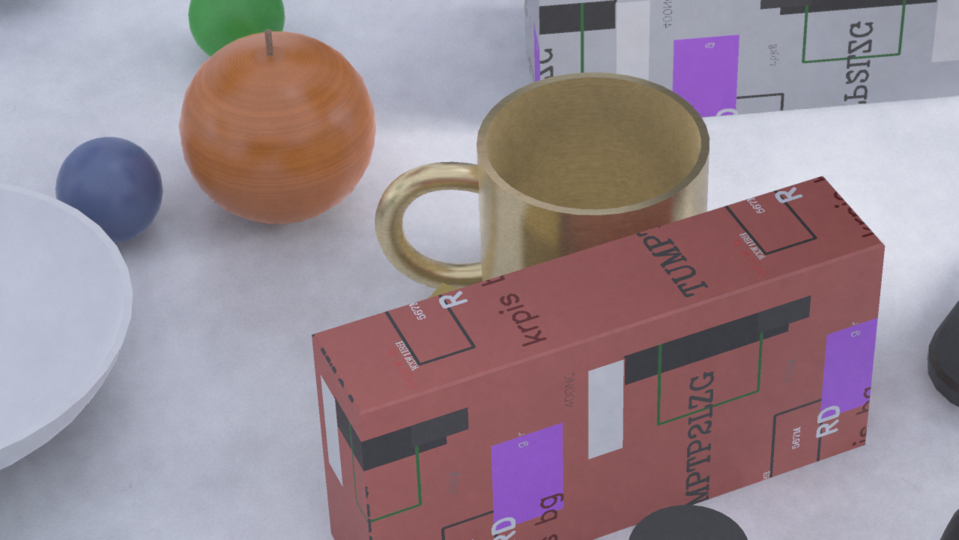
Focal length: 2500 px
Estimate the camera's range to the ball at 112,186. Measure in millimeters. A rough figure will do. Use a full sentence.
Looking through the camera, the ball at 112,186 is about 914 millimeters away.
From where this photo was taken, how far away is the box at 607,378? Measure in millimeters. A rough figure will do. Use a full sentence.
The camera is separated from the box at 607,378 by 773 millimeters.
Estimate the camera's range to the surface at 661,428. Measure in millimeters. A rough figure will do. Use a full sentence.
In this image, the depth of the surface at 661,428 is roughly 798 millimeters.
